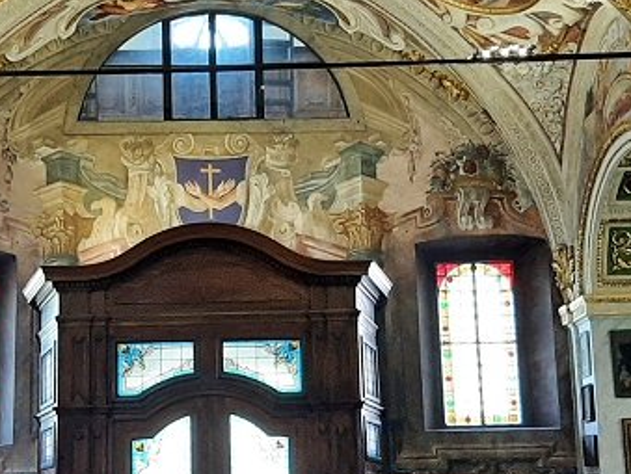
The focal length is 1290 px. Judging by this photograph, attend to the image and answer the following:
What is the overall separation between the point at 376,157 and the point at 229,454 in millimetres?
4465

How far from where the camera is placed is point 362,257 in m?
15.1

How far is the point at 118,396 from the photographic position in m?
12.6

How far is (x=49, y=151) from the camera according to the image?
15.2 meters

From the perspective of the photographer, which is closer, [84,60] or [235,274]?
[235,274]

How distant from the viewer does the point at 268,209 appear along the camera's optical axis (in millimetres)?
15280

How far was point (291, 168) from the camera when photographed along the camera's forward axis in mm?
15405

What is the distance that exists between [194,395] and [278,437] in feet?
3.04

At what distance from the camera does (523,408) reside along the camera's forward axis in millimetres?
15054

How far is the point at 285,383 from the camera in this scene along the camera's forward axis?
42.2 ft

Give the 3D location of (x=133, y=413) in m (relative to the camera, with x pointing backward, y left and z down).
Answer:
(-12.53, 1.79, 1.73)

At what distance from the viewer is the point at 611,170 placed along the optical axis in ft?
43.8

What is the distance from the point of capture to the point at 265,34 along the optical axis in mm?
15902

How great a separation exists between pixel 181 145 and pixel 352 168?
2.04 m

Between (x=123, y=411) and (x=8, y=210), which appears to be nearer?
(x=123, y=411)

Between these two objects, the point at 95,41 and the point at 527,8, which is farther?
the point at 95,41

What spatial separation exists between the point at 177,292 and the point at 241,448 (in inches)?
66.1

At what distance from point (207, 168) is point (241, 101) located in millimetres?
986

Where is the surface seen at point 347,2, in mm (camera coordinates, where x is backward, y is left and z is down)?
(-14289, -332, -2539)

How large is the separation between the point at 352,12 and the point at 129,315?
4.29 meters

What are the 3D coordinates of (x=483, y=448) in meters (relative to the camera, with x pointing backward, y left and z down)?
(-14.52, -1.87, 2.37)
